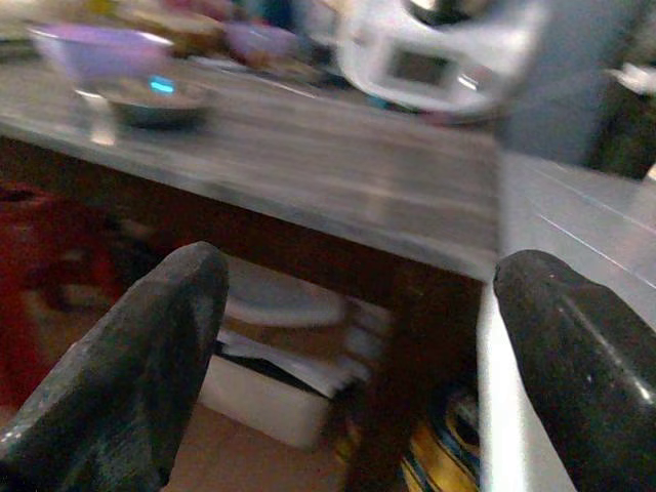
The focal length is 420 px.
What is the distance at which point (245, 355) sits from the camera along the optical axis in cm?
85.8

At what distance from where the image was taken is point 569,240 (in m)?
0.359

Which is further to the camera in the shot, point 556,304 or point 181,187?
point 181,187

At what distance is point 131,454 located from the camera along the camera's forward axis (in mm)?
62

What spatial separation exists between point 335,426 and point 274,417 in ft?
0.419

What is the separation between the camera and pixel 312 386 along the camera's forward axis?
82.2 cm

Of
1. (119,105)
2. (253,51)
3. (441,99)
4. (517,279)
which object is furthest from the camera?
(253,51)

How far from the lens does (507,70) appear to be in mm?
614

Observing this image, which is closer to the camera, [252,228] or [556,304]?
[556,304]

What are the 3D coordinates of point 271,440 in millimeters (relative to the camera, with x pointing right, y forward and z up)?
(-134, 969, -467)

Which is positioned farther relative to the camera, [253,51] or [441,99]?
[253,51]

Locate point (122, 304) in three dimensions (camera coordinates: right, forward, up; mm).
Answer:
(-34, 69, -11)

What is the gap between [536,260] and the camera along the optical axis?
0.301 feet

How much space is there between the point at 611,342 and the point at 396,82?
0.646 metres

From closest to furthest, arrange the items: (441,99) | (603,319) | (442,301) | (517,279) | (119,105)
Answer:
(603,319)
(517,279)
(442,301)
(119,105)
(441,99)

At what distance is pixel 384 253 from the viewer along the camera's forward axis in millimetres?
328

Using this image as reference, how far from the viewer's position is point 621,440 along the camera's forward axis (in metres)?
0.062

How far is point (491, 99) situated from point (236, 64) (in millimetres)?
496

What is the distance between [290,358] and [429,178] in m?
0.528

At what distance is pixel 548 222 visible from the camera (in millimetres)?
388

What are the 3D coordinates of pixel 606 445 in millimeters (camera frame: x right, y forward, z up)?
(43, 64, -32)

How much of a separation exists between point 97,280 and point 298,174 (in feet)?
2.352

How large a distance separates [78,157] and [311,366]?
1.918ft
